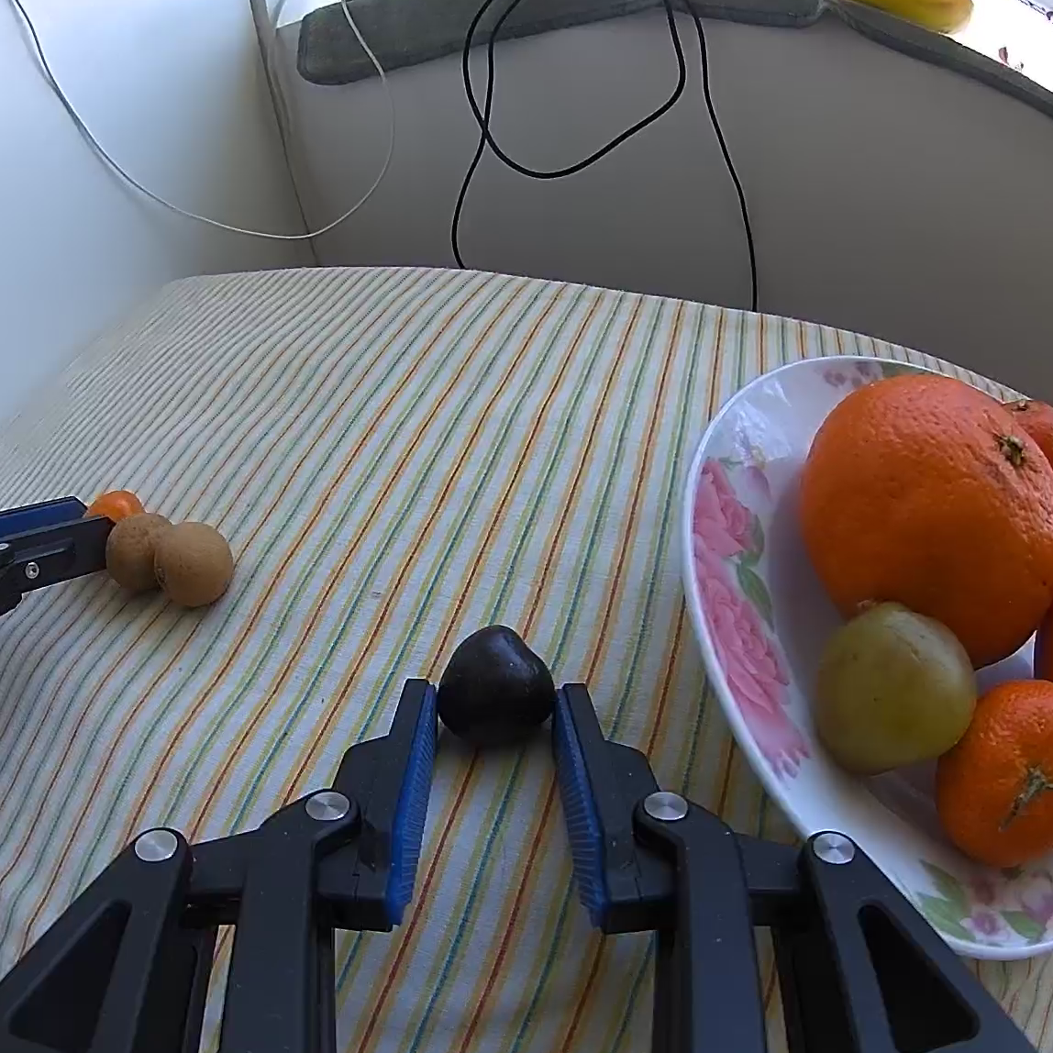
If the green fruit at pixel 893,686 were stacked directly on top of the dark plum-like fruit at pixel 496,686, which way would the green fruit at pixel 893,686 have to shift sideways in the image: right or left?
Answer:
Left
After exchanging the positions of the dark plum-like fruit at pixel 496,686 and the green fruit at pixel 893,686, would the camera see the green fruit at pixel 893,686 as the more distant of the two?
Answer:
Yes
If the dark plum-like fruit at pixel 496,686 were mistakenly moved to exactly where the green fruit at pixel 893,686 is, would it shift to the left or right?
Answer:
Right
